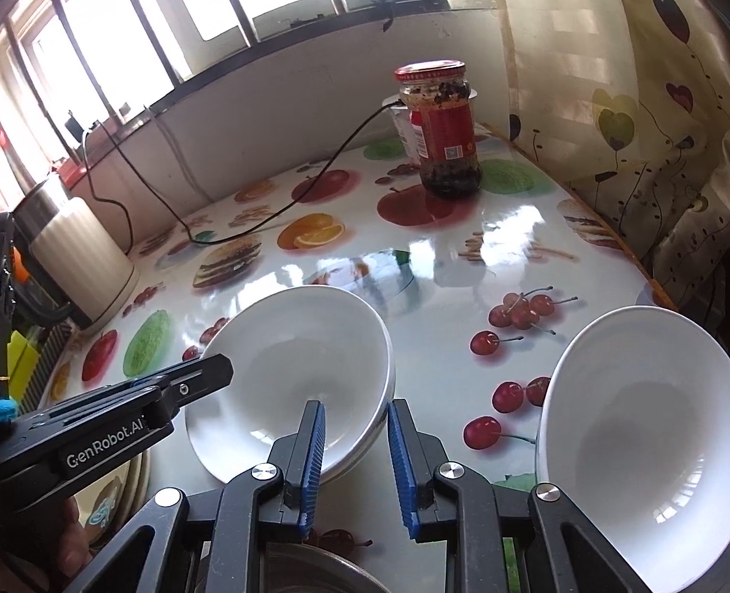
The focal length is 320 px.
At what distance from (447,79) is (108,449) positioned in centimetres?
31.8

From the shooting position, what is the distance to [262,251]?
1.111 feet

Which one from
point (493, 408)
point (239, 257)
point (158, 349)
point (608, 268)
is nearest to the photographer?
point (493, 408)

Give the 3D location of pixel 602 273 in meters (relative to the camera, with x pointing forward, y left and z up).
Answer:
(0.194, -0.181, 0.022)

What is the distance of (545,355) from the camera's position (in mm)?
171

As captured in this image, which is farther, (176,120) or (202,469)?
(176,120)

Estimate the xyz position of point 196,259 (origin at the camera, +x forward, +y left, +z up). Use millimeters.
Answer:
(386, 225, 55)

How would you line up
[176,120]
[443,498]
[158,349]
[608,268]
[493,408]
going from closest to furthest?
[443,498] < [493,408] < [608,268] < [158,349] < [176,120]

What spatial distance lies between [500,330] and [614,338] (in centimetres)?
9.6

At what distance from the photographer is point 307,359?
0.168 metres

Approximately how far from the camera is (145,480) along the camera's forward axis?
165 mm

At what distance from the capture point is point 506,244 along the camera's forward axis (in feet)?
0.801

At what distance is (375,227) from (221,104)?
35.4 centimetres

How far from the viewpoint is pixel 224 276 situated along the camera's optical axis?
32.9 centimetres

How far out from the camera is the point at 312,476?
0.076m

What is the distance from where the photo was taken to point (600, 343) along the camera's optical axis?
9.8 cm

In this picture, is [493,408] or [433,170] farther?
[433,170]

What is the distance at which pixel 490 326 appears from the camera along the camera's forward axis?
0.197 meters

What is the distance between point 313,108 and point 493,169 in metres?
0.290

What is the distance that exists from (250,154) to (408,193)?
0.303m

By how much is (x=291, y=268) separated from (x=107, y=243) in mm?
330

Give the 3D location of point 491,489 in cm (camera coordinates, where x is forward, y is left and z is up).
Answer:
(6.5, -3.2, -4.7)

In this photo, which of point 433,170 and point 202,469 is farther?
point 433,170
